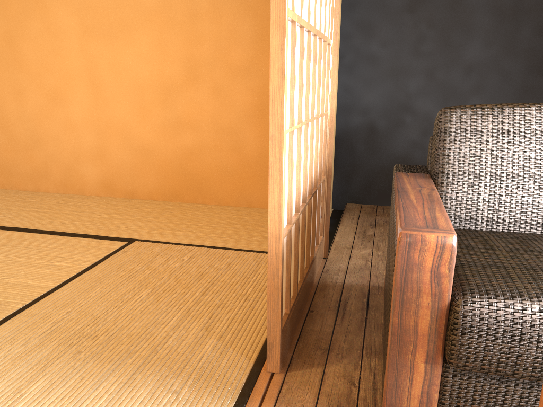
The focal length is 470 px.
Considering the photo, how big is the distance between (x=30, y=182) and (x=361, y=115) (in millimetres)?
2512

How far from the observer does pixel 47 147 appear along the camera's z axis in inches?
136

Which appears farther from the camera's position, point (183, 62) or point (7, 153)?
point (7, 153)

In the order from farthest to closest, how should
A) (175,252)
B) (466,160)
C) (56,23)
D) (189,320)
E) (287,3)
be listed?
(56,23)
(175,252)
(189,320)
(466,160)
(287,3)

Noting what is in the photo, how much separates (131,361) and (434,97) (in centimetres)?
249

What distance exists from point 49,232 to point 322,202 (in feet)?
5.12

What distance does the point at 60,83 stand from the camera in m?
3.31

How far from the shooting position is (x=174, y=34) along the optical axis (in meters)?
3.02

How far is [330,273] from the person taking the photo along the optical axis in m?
2.12

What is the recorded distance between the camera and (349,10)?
9.93 ft

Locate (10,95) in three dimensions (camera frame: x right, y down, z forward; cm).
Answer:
(-190, -86, 343)

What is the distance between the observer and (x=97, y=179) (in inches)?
135

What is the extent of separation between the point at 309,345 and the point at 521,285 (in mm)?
717

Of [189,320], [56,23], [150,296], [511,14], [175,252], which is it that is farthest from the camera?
[56,23]

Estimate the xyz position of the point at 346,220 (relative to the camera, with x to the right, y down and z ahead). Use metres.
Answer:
(0.47, 0.05, 2.95)

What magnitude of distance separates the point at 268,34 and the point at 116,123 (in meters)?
1.23

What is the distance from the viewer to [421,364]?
1071 mm

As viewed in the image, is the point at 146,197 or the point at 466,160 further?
the point at 146,197

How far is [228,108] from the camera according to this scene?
307cm

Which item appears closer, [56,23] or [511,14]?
[511,14]

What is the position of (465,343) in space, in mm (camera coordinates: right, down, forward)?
(413, 278, 1002)

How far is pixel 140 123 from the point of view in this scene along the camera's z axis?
10.6 feet

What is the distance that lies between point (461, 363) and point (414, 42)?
247 cm
